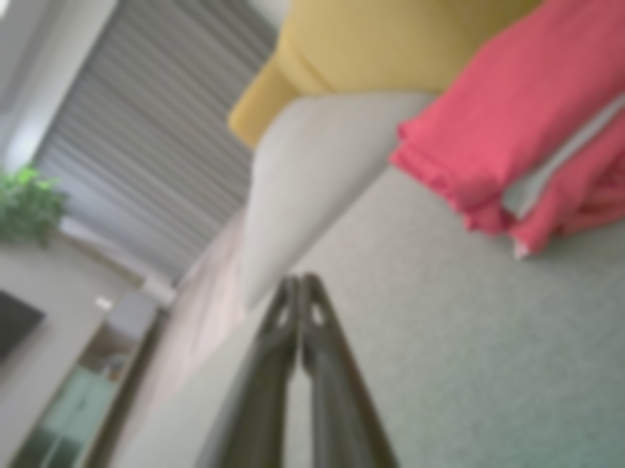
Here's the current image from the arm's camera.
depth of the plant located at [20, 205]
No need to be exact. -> 2.6 m
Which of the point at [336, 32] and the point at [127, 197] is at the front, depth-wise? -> The point at [336, 32]
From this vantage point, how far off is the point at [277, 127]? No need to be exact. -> 2.1 m
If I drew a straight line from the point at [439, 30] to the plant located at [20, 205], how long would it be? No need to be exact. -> 3.4 m
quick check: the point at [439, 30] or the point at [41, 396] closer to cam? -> The point at [439, 30]
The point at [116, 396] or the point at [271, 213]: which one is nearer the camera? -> The point at [271, 213]
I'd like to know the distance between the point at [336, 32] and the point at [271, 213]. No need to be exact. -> 0.5 m
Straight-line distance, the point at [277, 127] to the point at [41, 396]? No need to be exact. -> 2.4 m
